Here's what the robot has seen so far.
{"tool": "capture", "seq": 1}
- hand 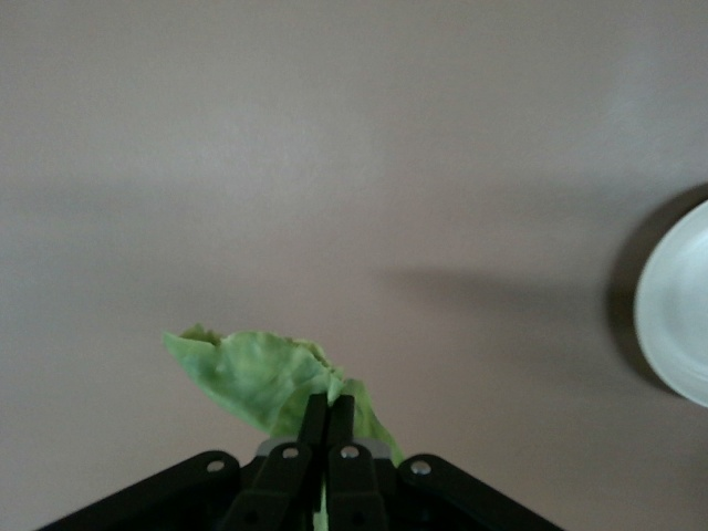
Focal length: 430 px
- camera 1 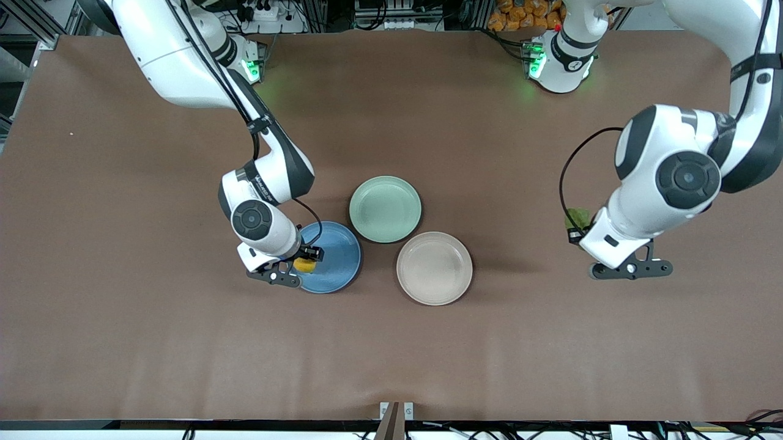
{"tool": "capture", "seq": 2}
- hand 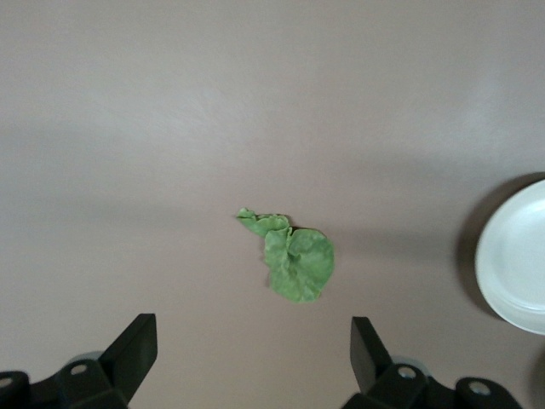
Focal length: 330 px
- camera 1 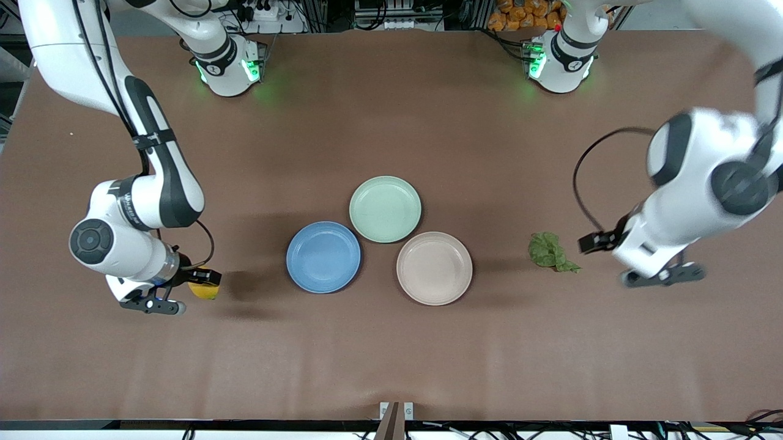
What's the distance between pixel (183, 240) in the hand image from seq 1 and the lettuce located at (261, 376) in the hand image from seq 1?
11.9 inches
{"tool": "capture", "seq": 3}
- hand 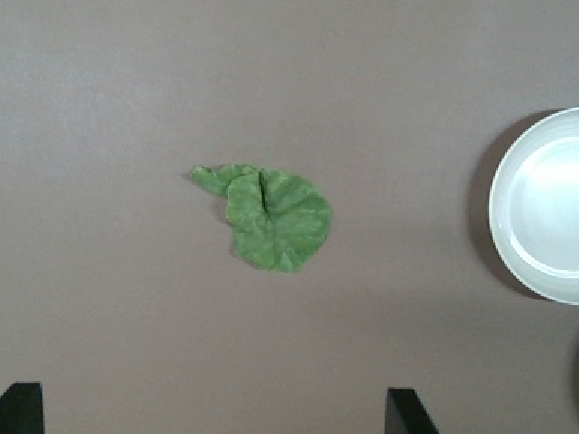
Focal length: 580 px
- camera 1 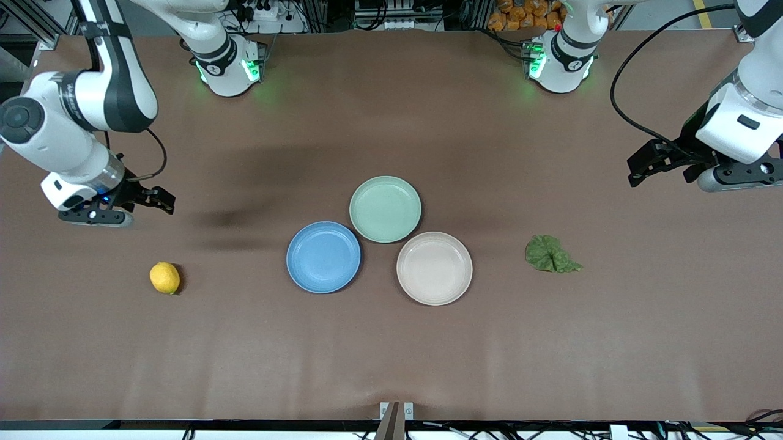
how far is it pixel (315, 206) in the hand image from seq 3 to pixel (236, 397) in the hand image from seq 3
8.5 inches
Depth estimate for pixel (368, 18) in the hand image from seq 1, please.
13.9 inches
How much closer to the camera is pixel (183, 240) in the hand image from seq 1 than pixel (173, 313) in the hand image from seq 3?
7.2 inches
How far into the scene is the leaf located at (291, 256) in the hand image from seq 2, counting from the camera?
16.7 inches
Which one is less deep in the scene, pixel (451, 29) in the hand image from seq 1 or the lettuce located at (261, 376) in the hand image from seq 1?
The lettuce located at (261, 376) in the hand image from seq 1
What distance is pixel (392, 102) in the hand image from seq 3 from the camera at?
23.3 inches
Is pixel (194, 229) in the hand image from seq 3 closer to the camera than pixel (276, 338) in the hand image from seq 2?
No
